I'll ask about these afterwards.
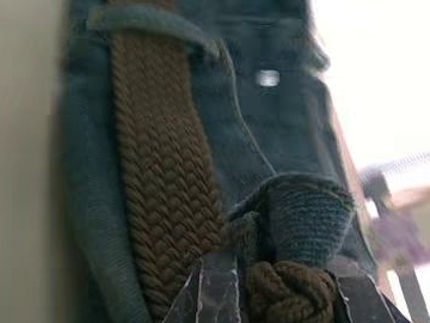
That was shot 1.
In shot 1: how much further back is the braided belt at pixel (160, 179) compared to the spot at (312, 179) 3.1 centimetres
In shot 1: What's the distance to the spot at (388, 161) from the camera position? 83.9 centimetres
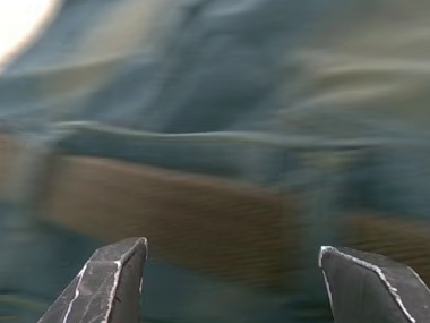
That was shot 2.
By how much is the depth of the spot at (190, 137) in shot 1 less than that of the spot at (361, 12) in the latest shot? 12.0 centimetres
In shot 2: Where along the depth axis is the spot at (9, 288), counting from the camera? 17.6 centimetres
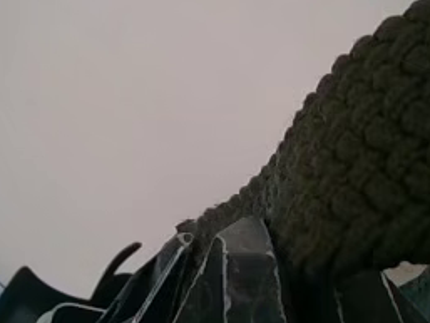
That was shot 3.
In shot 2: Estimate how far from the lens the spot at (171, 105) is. 26.5 centimetres
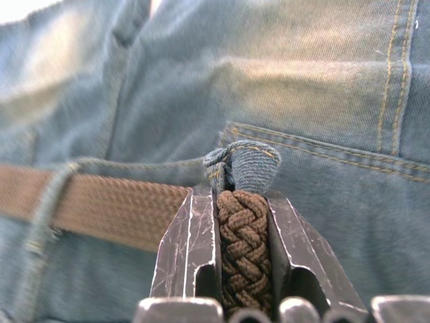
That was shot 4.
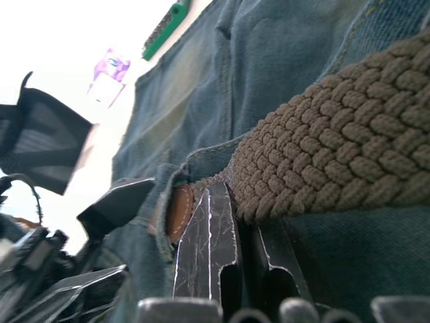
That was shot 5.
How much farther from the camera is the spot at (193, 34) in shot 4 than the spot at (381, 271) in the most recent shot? 12.2 centimetres
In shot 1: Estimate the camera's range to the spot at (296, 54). 23.6 centimetres
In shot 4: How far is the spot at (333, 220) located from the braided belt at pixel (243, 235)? 7.0 centimetres
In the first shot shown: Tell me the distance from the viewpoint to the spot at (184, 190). 12.1 centimetres
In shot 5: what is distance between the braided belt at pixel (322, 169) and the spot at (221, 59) 19.2 centimetres
